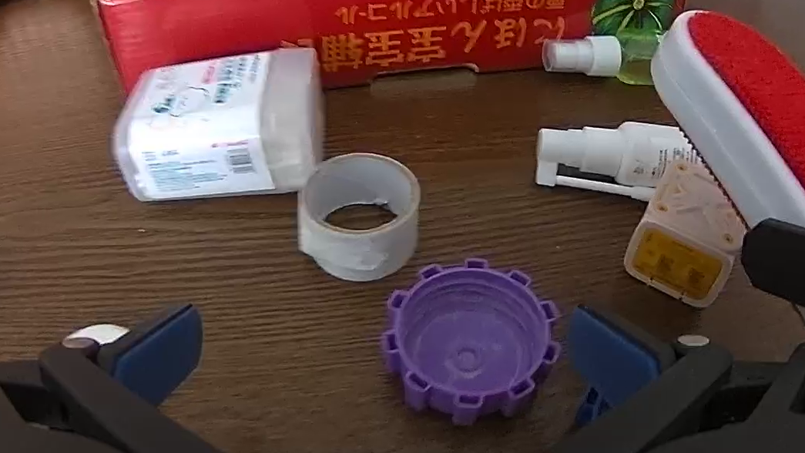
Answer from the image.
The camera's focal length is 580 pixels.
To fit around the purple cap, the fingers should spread 5.3 centimeters.
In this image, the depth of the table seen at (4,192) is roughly 24.8 centimeters.
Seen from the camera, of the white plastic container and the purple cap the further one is the white plastic container.
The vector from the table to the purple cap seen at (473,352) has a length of 24.0 centimeters.
